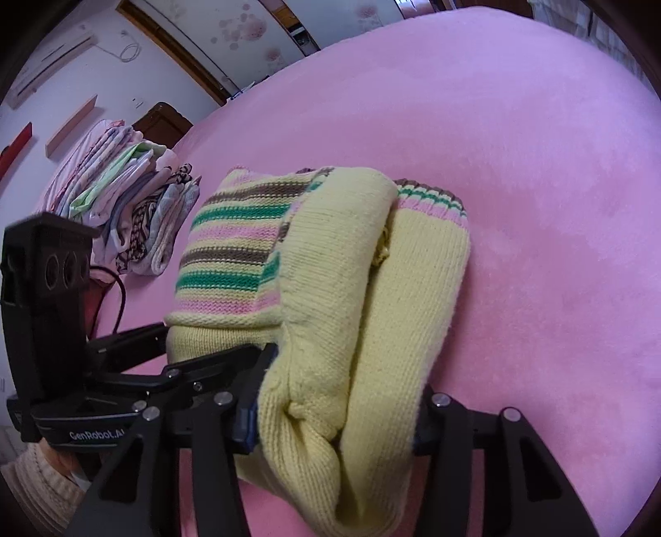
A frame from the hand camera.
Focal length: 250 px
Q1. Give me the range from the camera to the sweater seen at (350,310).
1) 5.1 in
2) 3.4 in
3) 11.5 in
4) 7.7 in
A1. 2

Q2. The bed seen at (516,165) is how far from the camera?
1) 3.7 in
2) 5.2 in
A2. 2

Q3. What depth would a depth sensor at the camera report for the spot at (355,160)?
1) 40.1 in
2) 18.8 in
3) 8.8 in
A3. 3

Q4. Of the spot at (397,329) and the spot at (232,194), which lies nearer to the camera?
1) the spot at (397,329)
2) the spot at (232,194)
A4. 1

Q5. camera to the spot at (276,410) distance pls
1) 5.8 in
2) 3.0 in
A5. 2

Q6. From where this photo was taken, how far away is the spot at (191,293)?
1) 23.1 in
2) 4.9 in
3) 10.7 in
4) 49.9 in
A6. 2

